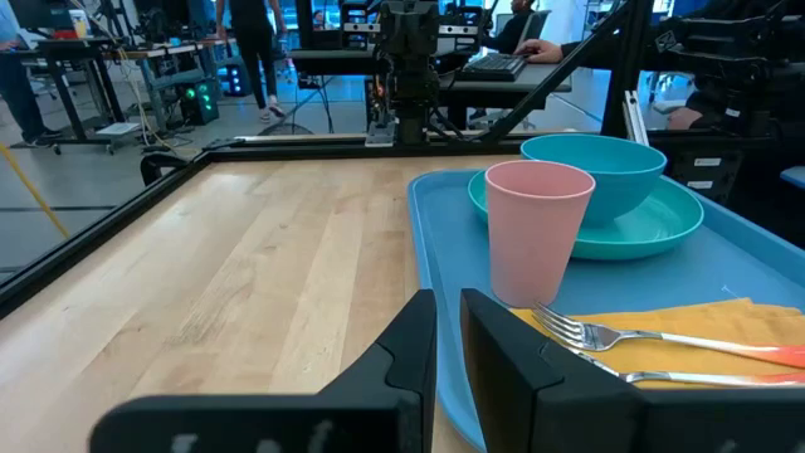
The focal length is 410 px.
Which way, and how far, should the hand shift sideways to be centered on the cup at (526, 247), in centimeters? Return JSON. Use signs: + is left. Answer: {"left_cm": -8.4}
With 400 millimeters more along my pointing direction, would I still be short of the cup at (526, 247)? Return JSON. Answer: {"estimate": false}
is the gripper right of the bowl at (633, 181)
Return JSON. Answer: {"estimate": false}
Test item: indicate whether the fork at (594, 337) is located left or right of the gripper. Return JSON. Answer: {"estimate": "right"}
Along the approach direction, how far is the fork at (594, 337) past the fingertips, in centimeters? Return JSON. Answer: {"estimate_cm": 16.6}
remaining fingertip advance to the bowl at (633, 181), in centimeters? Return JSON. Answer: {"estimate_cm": 30.9}
